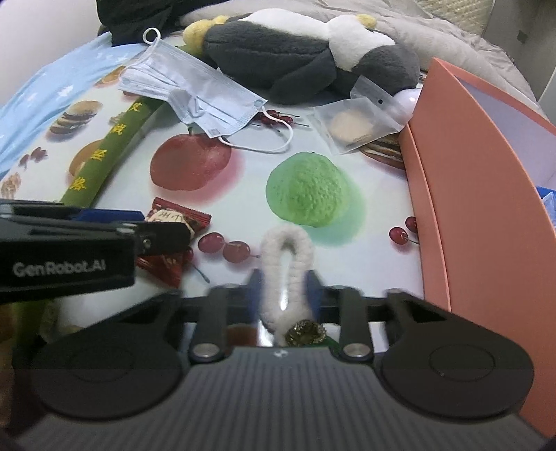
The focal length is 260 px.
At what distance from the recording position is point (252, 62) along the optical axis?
0.263 m

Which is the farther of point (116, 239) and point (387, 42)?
point (387, 42)

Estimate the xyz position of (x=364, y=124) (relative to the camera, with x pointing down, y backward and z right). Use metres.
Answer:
(-0.101, -0.267, 0.091)

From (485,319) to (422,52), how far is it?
1.857ft

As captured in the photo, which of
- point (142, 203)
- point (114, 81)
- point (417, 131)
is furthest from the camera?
point (114, 81)

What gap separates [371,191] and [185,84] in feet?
0.816

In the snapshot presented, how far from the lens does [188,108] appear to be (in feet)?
0.891

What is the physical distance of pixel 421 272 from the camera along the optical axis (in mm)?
187

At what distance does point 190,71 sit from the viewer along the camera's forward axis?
10.58 inches

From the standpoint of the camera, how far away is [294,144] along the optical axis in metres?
0.266

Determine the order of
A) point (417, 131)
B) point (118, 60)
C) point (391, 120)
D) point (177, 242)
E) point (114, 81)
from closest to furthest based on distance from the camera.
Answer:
point (177, 242)
point (417, 131)
point (391, 120)
point (114, 81)
point (118, 60)

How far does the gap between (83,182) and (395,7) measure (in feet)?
3.611

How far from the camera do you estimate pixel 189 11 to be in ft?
1.590

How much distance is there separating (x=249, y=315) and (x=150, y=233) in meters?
0.069

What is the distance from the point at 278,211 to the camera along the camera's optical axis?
0.210 m

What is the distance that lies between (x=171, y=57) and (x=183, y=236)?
25.0cm

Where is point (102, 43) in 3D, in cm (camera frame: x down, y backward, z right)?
(-52.8, -51.1, -55.3)

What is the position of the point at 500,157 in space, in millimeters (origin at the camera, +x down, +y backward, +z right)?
(-34, -109, 128)

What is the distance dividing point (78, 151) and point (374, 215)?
0.343 meters

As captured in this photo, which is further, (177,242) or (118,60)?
(118,60)

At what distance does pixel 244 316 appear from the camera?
0.084 meters

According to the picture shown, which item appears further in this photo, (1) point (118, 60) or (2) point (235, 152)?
(1) point (118, 60)

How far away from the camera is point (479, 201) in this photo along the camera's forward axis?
0.418 ft
